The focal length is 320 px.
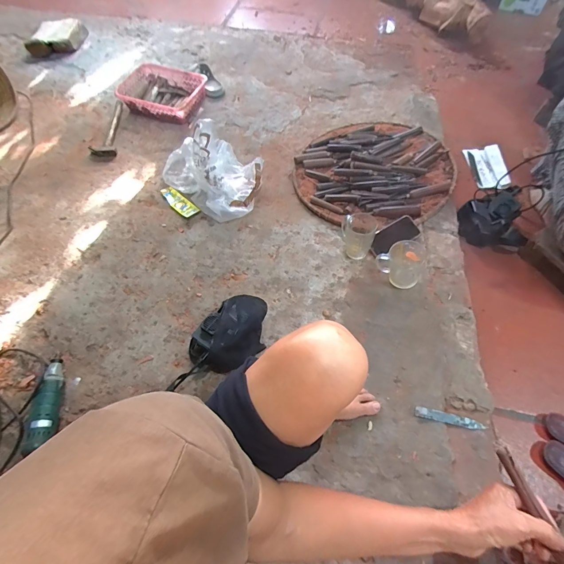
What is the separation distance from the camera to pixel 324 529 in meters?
0.365

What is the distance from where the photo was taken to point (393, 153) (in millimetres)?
1039

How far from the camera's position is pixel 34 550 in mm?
127

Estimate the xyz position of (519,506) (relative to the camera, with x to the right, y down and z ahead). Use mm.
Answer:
(290, 274, 391)

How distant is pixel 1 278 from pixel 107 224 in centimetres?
28.8

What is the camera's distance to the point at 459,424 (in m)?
0.653

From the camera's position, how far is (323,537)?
365 mm

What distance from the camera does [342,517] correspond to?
373 mm

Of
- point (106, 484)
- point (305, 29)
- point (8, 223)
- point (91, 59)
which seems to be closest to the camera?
point (106, 484)

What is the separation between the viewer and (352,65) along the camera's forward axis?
1.442m

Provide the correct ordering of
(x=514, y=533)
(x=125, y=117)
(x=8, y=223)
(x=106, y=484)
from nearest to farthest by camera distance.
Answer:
1. (x=106, y=484)
2. (x=514, y=533)
3. (x=8, y=223)
4. (x=125, y=117)

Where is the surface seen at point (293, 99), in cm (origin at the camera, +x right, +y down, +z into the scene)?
(4.5, -73.4, 128.7)

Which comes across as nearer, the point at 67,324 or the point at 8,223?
the point at 67,324

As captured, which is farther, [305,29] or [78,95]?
[305,29]

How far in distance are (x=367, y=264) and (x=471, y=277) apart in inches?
12.33

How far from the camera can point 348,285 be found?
850mm

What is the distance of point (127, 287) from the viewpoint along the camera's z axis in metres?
0.841

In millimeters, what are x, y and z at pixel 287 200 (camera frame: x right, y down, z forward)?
(18, -260, 1017)

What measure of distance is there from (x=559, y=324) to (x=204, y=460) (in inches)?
40.09

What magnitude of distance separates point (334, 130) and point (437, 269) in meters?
0.642

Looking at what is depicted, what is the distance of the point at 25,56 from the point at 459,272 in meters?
1.820

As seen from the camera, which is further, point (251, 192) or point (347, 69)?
point (347, 69)

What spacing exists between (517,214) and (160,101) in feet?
4.253
